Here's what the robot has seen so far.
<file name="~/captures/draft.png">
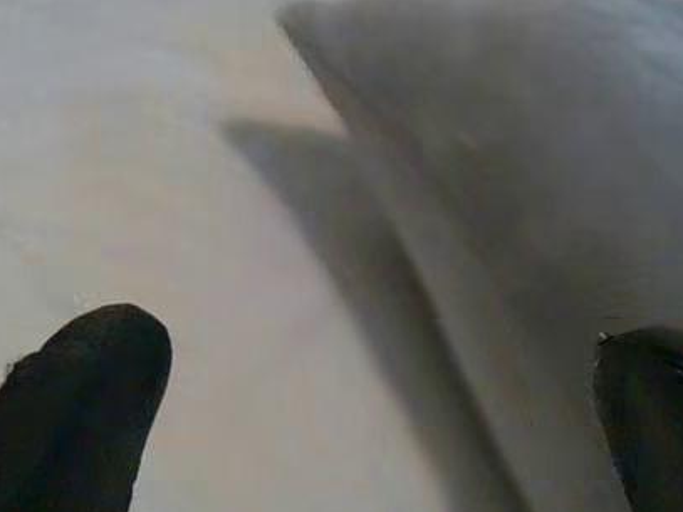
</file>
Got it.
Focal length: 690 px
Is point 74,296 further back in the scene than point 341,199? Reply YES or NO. NO
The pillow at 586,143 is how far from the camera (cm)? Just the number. 20.5
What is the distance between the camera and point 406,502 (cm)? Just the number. 23.8
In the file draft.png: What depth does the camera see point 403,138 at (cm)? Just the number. 24.1
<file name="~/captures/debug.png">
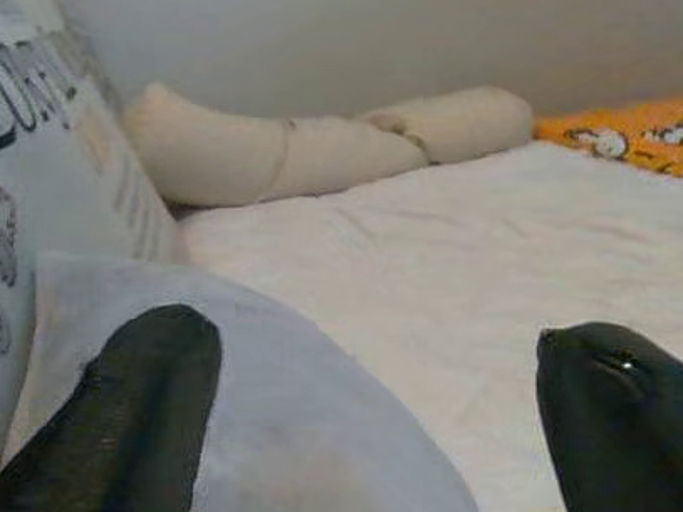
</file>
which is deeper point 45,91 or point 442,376 point 442,376
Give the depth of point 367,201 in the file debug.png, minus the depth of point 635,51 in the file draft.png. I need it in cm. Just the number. 80.3
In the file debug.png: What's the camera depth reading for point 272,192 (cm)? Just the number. 106.9
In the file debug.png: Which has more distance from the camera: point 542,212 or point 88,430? point 542,212
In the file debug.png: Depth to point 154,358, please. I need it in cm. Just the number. 8.3
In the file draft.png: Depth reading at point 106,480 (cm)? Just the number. 7.5
